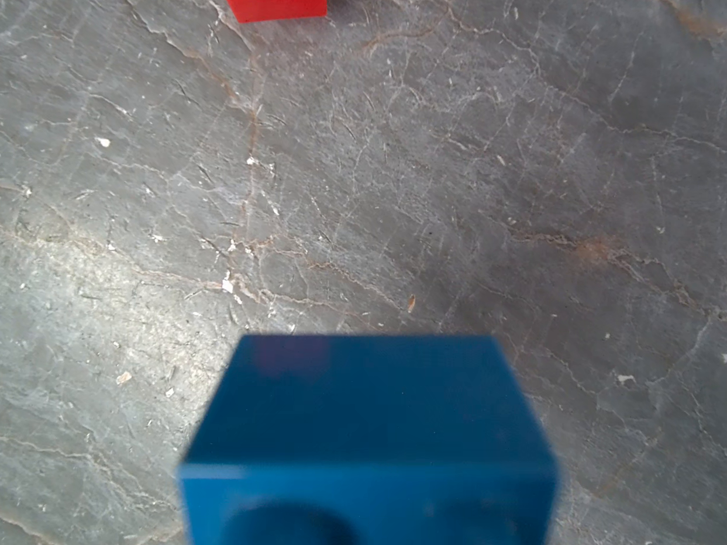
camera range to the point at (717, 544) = 8 inches.
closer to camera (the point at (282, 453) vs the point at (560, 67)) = The point at (282, 453).
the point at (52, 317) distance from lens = 6 inches.
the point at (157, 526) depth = 7 inches.
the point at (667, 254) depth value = 7 inches.
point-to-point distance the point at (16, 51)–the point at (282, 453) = 7 inches.
